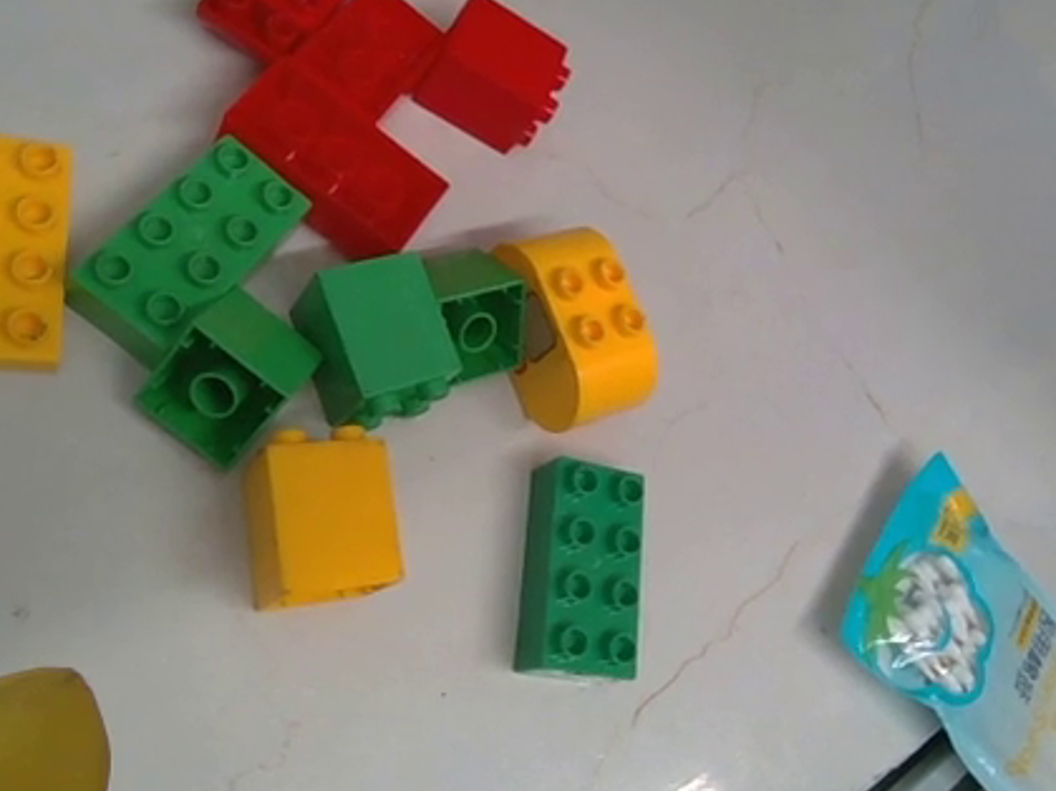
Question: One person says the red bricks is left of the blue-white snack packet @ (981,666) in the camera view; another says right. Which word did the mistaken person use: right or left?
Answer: right

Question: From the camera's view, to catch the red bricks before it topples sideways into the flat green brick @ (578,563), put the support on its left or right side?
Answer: right

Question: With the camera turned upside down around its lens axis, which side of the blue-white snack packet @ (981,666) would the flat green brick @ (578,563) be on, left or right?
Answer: right

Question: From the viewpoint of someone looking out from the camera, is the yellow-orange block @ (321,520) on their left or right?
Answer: left

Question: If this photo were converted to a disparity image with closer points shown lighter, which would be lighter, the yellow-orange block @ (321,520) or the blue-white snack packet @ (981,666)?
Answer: the yellow-orange block

